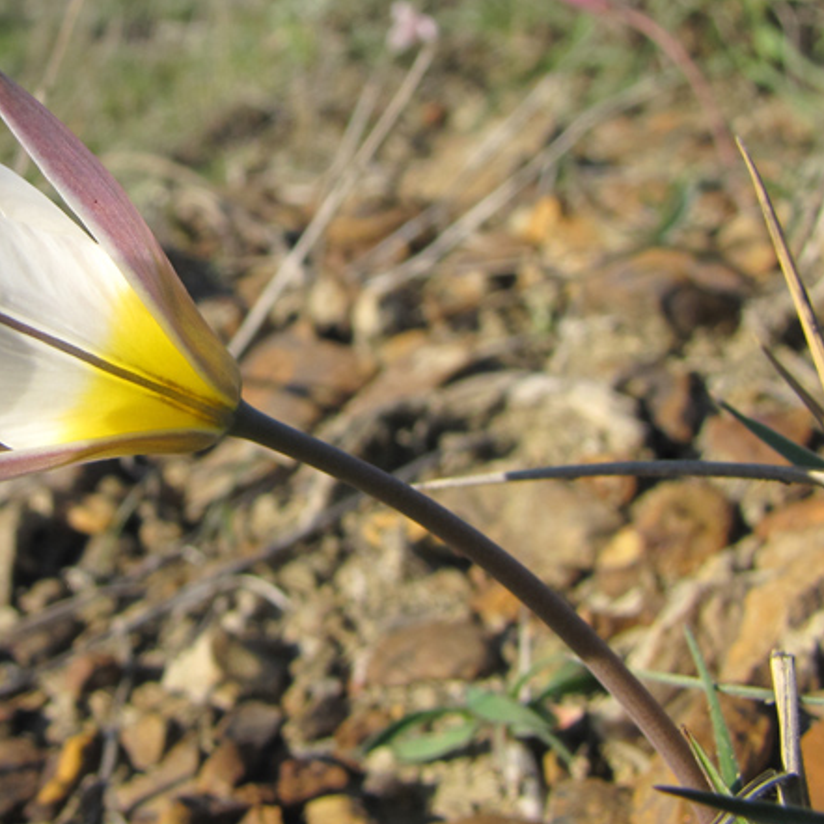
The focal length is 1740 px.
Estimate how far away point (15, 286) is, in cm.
12.1
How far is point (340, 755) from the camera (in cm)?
18.3
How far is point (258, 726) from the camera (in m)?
0.187
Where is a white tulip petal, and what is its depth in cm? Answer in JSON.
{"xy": [19, 330], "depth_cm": 12.1}
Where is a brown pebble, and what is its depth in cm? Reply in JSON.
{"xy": [429, 651], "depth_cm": 19.0}
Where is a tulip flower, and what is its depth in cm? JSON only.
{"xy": [73, 343], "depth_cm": 12.3}
